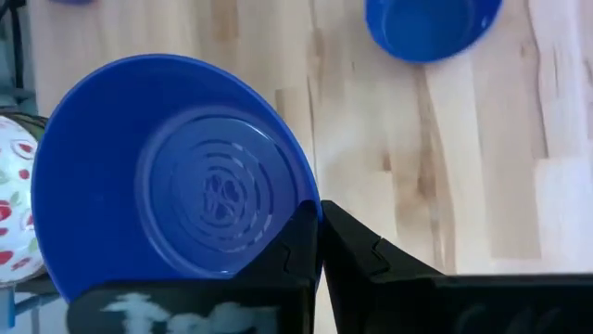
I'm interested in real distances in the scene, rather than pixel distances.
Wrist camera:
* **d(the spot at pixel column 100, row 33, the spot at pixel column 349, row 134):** 26.9 centimetres.
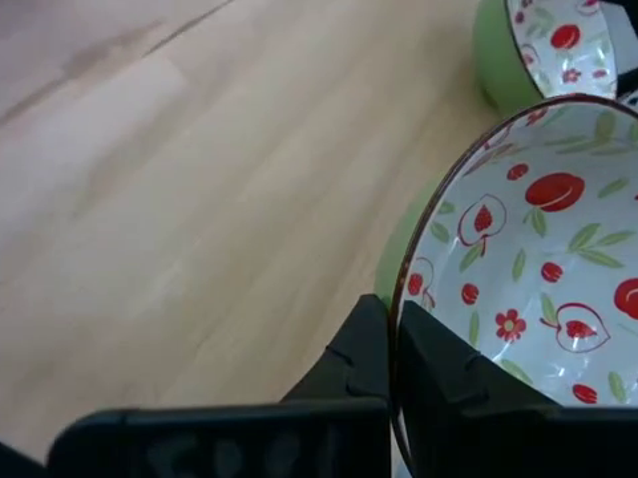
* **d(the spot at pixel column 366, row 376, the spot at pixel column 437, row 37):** 26.4 centimetres.
